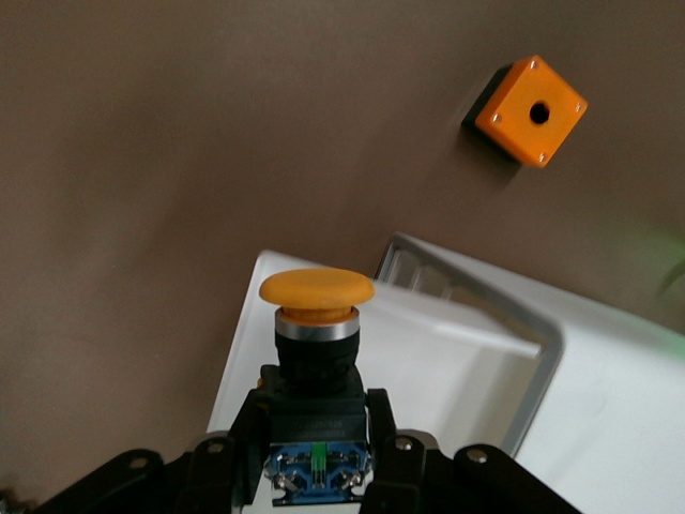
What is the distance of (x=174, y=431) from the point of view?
1.584ft

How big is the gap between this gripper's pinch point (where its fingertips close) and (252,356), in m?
0.092

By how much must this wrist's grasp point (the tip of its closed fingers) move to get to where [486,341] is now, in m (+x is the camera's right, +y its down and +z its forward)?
(0.092, -0.013, 0.073)

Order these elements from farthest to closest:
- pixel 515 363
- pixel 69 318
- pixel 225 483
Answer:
pixel 69 318 → pixel 515 363 → pixel 225 483

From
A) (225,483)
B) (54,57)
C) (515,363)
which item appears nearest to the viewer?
(225,483)

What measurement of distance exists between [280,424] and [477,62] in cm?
42.6

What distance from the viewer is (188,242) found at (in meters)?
0.428

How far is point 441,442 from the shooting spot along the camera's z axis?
27.4 centimetres

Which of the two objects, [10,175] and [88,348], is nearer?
[10,175]

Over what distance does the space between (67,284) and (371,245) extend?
31.8 centimetres

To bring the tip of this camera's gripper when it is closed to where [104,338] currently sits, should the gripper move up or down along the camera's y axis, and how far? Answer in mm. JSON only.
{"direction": "down", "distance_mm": 26}

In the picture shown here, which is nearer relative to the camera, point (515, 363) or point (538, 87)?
point (515, 363)

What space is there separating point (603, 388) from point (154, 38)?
440mm

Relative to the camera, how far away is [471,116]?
0.433 meters

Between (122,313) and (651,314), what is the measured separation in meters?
0.664

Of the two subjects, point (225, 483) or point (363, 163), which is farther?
point (363, 163)

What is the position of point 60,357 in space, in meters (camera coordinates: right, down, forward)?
(-0.304, 0.105, 0.438)

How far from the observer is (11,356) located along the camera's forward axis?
1.407ft

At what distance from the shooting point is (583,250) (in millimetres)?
511

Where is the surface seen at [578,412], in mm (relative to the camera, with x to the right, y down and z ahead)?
(123, 82, 217)

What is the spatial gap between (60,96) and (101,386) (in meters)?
0.299

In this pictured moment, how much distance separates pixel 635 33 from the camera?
0.447 m

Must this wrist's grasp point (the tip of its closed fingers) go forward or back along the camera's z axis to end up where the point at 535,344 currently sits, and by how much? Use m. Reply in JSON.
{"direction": "forward", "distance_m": 0.059}

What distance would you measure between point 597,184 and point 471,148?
0.171m

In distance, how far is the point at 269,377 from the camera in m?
0.135

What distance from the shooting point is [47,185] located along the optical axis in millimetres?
392

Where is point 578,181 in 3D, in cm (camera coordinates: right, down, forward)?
(27.4, -9.1, 48.4)
